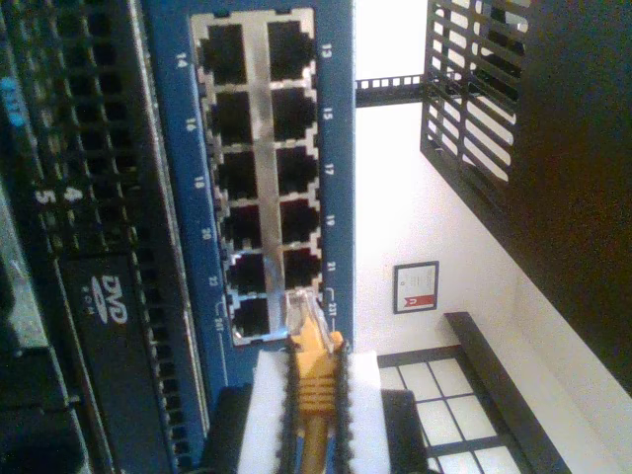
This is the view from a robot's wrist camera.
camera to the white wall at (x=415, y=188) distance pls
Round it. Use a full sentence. Looking through the camera, the white wall at (x=415, y=188) is about 4.0 m away.
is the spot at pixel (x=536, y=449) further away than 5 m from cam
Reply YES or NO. NO.
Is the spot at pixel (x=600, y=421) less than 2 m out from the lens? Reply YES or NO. NO.
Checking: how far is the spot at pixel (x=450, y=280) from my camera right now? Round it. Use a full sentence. The distance between the lens and the spot at pixel (x=450, y=280) is 4.6 m.
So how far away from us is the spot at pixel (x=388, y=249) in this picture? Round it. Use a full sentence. In camera coordinates, the spot at pixel (x=388, y=249) has a depth of 4.2 m.
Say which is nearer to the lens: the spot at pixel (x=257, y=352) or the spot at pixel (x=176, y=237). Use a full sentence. Measured from the camera, the closer of the spot at pixel (x=257, y=352) and the spot at pixel (x=176, y=237) is the spot at pixel (x=176, y=237).
